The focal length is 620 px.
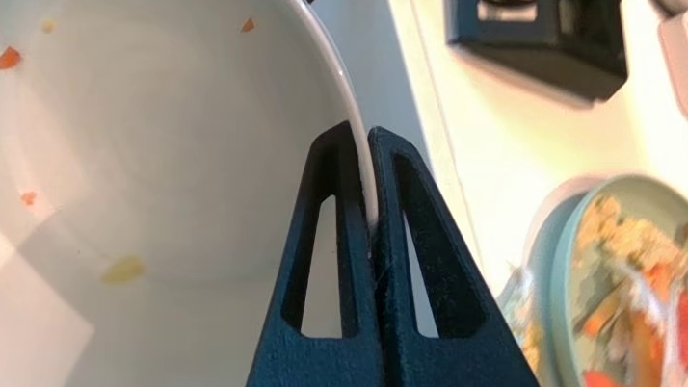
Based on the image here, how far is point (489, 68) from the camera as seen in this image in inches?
15.83

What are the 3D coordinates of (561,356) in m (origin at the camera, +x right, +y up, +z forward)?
(0.115, -0.087, 0.340)

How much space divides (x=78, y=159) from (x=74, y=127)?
0.010 meters

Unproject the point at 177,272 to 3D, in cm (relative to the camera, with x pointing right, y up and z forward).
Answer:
(-5.2, -2.5, 19.1)

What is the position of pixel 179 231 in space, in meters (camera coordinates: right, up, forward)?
(-0.051, -0.012, 0.188)

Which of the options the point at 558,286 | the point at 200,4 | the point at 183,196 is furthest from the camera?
the point at 558,286

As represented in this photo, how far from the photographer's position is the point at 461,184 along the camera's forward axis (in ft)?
1.175

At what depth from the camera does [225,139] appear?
0.169 m

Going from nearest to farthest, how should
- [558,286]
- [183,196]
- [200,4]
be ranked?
[200,4], [183,196], [558,286]

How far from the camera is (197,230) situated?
18.6 cm

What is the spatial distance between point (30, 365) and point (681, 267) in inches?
15.47

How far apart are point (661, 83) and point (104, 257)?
1.596 feet

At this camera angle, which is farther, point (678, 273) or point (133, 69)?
point (678, 273)

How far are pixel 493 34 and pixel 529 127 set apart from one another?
0.222 ft

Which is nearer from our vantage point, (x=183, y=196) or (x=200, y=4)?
(x=200, y=4)

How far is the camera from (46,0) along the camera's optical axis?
0.151 m

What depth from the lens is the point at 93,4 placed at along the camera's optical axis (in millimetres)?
154

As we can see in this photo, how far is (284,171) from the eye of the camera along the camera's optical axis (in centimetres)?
16.4

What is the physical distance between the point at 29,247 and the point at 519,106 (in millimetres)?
316

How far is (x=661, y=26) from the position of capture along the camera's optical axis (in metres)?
0.545

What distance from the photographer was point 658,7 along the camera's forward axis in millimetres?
560

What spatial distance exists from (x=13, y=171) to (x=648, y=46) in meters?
0.514
